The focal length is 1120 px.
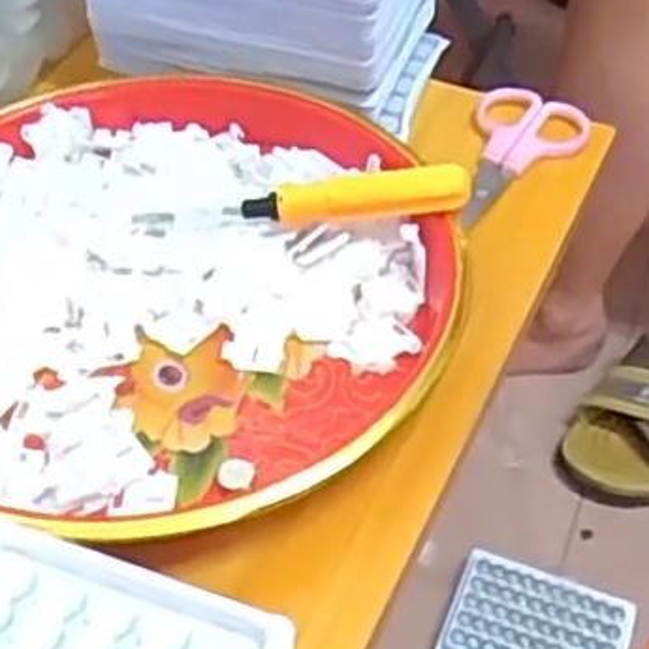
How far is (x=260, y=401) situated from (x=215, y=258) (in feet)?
0.206

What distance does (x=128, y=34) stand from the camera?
0.475 metres

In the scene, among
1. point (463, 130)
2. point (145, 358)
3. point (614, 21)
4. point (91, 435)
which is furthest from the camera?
point (614, 21)

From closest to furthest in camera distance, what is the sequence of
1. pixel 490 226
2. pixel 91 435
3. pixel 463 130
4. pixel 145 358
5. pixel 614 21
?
pixel 91 435 < pixel 145 358 < pixel 490 226 < pixel 463 130 < pixel 614 21

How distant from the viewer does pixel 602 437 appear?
0.948 metres

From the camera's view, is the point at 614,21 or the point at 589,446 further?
the point at 589,446

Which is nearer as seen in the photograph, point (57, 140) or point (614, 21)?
point (57, 140)

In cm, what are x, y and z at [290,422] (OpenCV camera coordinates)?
(-1.1, 3.2, 37.4)

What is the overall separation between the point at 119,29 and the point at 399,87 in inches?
4.98

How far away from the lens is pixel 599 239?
2.933ft

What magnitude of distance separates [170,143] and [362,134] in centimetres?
8.0

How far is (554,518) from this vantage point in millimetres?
925

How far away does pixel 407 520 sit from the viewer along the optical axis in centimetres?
36.4

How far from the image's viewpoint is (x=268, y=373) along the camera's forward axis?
388mm

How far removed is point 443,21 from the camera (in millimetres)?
1261

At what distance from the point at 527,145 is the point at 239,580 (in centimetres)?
23.3

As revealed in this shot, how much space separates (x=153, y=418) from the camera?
14.80 inches

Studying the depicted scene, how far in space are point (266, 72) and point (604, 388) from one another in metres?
0.574

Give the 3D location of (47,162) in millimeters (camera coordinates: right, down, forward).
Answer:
(-112, -66, 454)

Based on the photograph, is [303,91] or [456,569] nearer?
[303,91]

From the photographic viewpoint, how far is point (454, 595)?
864 millimetres

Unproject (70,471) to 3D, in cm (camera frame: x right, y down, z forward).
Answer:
(-7.9, 4.5, 35.1)

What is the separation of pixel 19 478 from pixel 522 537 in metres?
0.635
